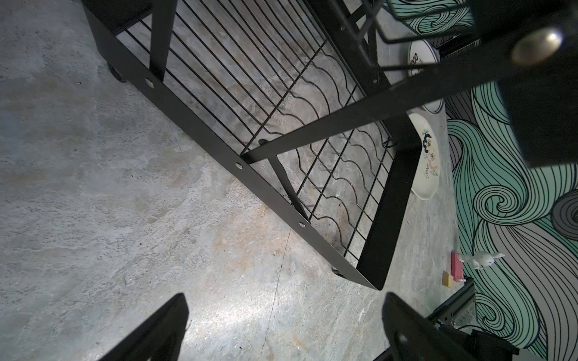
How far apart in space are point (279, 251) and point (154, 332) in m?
0.220

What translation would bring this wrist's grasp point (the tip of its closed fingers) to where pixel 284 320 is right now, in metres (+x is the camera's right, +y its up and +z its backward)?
(0.000, -0.123, -0.184)

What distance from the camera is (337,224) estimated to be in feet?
1.138

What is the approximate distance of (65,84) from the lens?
0.179 m

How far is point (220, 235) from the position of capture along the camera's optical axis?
24.1cm

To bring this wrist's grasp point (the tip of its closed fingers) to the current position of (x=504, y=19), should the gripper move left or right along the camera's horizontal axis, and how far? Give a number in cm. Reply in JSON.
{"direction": "right", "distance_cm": 5.8}

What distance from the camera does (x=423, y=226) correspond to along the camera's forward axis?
0.513 m

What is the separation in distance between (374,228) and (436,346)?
1.013ft

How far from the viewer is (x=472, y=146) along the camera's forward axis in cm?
65.6

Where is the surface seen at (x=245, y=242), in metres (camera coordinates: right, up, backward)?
(-0.050, -0.068, -0.257)

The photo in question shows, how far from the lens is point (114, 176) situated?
19.2cm

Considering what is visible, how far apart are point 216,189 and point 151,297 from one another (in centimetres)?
11.8

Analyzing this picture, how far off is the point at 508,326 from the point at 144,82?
3.334 ft

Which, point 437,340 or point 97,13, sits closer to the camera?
point 437,340

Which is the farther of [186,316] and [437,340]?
[186,316]

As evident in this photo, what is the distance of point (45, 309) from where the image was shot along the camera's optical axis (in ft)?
0.531

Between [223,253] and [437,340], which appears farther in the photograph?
[223,253]

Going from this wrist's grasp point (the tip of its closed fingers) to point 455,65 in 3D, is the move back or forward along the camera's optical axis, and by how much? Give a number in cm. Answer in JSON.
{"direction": "back", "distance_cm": 3.1}

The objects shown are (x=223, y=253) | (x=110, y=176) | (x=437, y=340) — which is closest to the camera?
(x=437, y=340)

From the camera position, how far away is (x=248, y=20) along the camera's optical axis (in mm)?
277

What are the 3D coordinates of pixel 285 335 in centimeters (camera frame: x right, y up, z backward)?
(0.1, -19.2, -27.7)

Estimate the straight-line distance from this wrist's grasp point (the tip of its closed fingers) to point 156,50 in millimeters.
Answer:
164

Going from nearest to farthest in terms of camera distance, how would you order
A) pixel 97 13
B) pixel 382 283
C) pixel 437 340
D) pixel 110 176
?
pixel 437 340 → pixel 97 13 → pixel 110 176 → pixel 382 283

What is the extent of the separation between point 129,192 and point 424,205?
2.000 ft

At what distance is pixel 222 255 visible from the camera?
240mm

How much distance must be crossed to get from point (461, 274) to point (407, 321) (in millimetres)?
713

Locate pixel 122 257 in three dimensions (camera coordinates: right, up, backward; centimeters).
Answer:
(-15.3, -6.4, -19.0)
